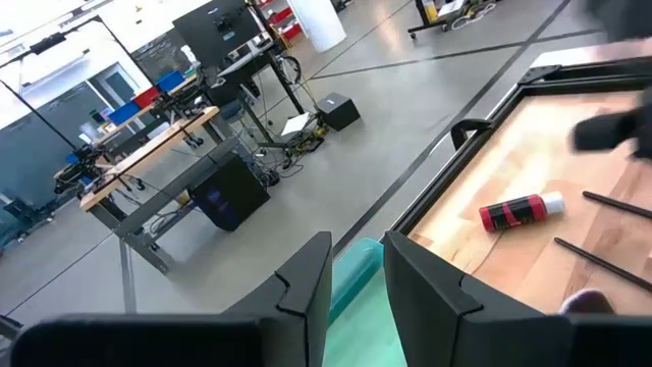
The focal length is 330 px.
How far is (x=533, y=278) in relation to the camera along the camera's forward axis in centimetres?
38.0

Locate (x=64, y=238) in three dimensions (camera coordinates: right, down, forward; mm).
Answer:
(-3902, 759, 4825)

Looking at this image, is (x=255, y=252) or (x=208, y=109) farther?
(x=208, y=109)

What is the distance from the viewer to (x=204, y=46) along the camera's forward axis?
2928 millimetres

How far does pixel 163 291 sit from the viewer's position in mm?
2590

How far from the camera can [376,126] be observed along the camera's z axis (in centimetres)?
300.1

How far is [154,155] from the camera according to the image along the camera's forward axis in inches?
101.27

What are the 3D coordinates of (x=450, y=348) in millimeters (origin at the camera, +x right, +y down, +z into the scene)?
(23, 30, 61)

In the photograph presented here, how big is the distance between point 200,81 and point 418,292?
3803 mm

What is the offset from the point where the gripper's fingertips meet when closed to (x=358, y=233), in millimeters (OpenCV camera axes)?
(167, 268, 1902)

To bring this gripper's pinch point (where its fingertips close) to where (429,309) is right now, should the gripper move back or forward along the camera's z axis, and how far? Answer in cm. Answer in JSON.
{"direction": "back", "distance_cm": 3.9}

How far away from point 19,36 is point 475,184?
18.452 feet

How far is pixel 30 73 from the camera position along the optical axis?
4205 mm

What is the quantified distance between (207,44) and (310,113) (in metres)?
1.20

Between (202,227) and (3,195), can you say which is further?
(3,195)

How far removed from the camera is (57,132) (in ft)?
14.93

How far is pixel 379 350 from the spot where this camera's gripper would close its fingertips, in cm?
35.3

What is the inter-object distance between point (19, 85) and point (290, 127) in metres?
3.66

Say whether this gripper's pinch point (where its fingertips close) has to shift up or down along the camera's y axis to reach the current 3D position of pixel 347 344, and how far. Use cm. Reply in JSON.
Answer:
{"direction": "down", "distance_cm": 18.8}

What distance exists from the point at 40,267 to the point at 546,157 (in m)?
5.74

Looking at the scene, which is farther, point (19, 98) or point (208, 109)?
point (19, 98)

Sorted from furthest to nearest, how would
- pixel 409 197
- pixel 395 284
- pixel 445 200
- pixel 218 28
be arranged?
pixel 218 28 > pixel 409 197 > pixel 445 200 > pixel 395 284

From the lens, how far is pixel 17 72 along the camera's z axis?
415.0cm

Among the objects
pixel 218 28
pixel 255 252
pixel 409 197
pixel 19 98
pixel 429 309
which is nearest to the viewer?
pixel 429 309

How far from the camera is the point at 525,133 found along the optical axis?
581mm

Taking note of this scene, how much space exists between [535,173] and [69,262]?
16.371 feet

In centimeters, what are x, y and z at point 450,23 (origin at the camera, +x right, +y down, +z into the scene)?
(150.5, -200.7, 404.7)
